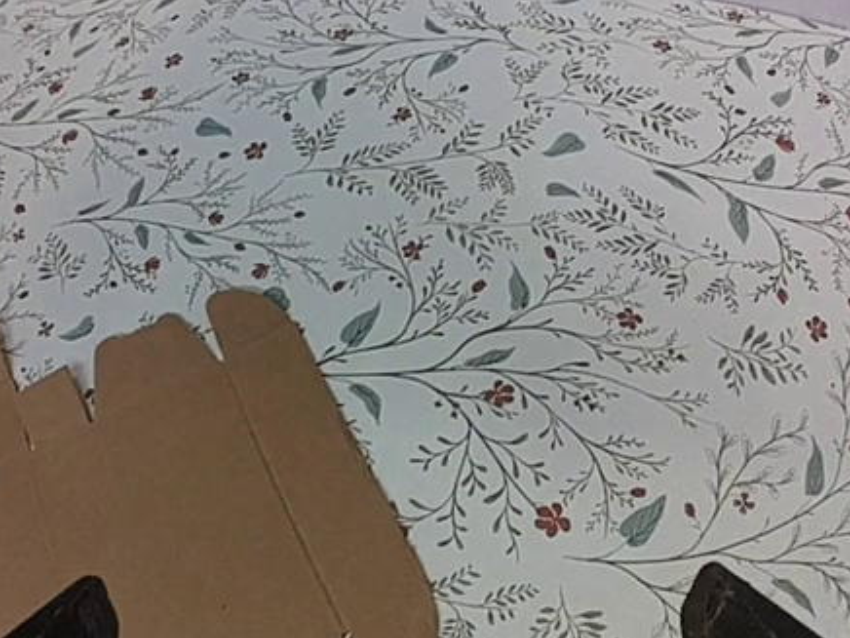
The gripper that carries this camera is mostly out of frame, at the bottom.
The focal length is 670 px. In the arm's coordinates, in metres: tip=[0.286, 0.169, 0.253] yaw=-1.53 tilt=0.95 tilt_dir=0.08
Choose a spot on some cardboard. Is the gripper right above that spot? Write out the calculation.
Cardboard: pixel (217, 492)
Going straight down, the gripper lands at: (422, 620)
Gap right in the image ≈ -0.111 m
Gap up in the image ≈ 0.070 m
Image right, in the arm's axes = (cos(yaw), sin(yaw)) = (cos(-1.53), sin(-1.53)) = (0.041, -0.999)
Image up, in the arm's axes = (-sin(yaw), cos(yaw)) = (0.999, 0.041)
Move = gap right × image right + gap up × image up = -0.111 × (0.041, -0.999) + 0.070 × (0.999, 0.041) = (0.065, 0.114) m
Goal = tip + move = (0.286, 0.169) + (0.065, 0.114) = (0.351, 0.283) m
Distance to move = √(0.065² + 0.114²) = 0.131 m
Lined up (within 0.02 m)? 0.131 ≥ 0.02, so no
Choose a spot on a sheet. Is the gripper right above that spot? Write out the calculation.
Sheet: pixel (579, 231)
Going straight down, the gripper lands at: (422, 620)
Gap right in the image ≈ 0.106 m
Gap up in the image ≈ 0.225 m
Image right, in the arm's axes = (cos(yaw), sin(yaw)) = (cos(-1.53), sin(-1.53)) = (0.041, -0.999)
Image up, in the arm's axes = (-sin(yaw), cos(yaw)) = (0.999, 0.041)
Move = gap right × image right + gap up × image up = 0.106 × (0.041, -0.999) + 0.225 × (0.999, 0.041) = (0.229, -0.097) m
Goal = tip + move = (0.286, 0.169) + (0.229, -0.097) = (0.515, 0.072) m
Distance to move = √(0.229² + (-0.097)²) = 0.249 m
Lined up (within 0.02 m)? 0.249 ≥ 0.02, so no
